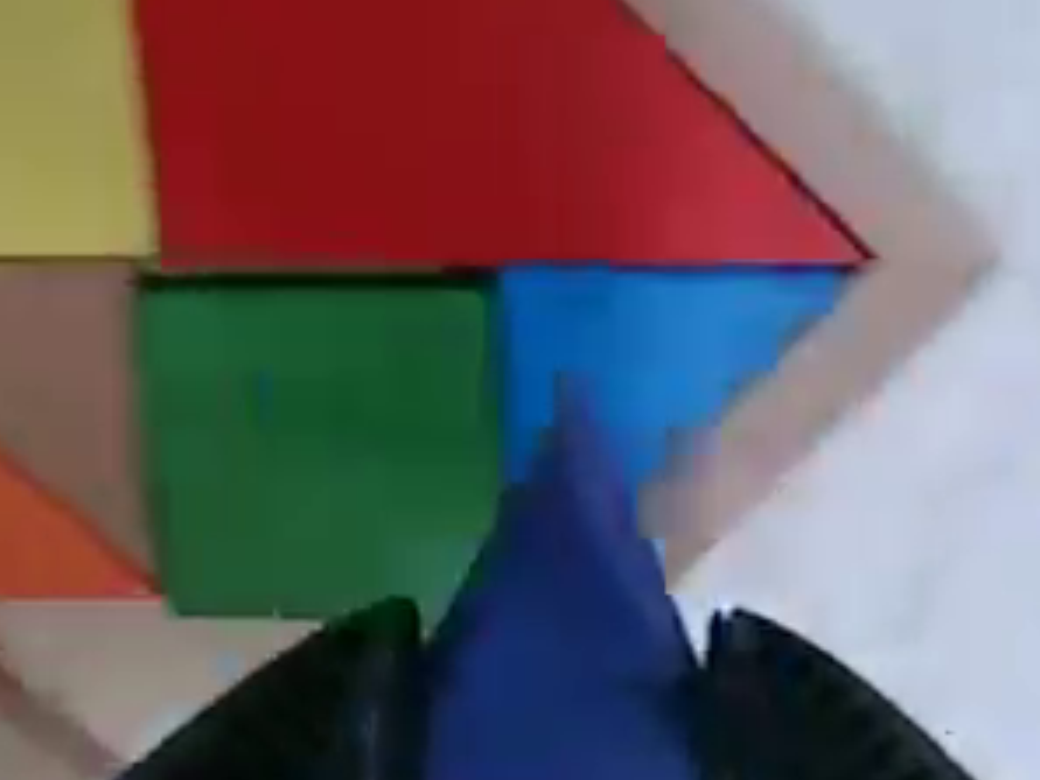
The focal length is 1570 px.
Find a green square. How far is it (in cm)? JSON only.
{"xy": [323, 417], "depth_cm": 15.6}
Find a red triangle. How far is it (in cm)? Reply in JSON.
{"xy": [393, 75], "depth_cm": 14.6}
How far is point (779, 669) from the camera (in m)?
0.126
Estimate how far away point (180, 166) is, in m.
0.149
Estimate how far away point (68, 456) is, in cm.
15.8
